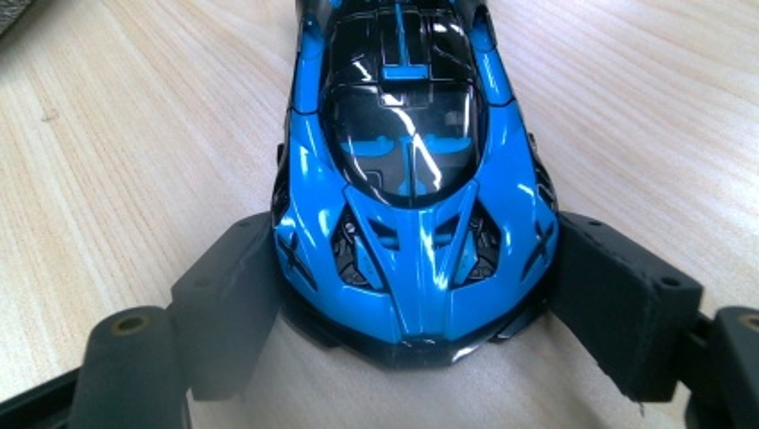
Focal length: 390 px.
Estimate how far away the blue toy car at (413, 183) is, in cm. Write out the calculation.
Actual size ≈ 6.0 cm
Edges: (276, 183), (550, 183)
Apparent size = 550 − 276 = 274 px
Distance = focal length × actual size ÷ apparent size = 390 × 6.0 ÷ 274 = 8.5 cm
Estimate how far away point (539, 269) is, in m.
0.08
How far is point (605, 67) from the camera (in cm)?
14.7
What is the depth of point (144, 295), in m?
0.11
